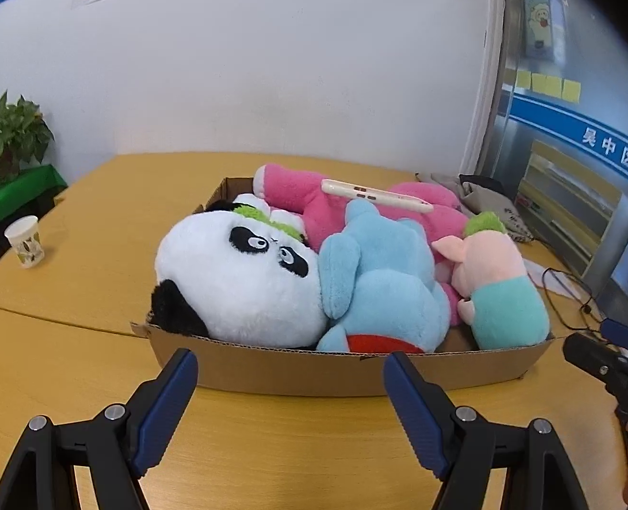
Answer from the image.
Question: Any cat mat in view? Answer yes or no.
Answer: No.

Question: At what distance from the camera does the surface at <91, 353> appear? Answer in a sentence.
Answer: In camera coordinates, the surface at <91, 353> has a depth of 238 mm.

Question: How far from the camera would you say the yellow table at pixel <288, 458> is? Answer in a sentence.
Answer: Seen from the camera, the yellow table at pixel <288, 458> lies at a depth of 208 mm.

